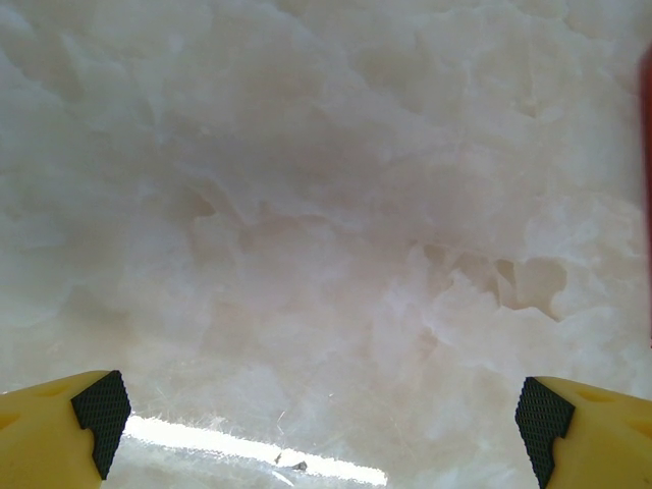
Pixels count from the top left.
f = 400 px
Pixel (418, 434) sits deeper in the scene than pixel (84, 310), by 3.7 cm.
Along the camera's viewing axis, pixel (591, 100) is 18.2 cm out.
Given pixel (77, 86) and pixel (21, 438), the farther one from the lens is pixel (77, 86).
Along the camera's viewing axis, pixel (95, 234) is 13.5 cm out.
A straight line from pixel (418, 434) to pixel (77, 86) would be 18.6 cm long.
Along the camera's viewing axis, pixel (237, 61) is 14.2 cm out.
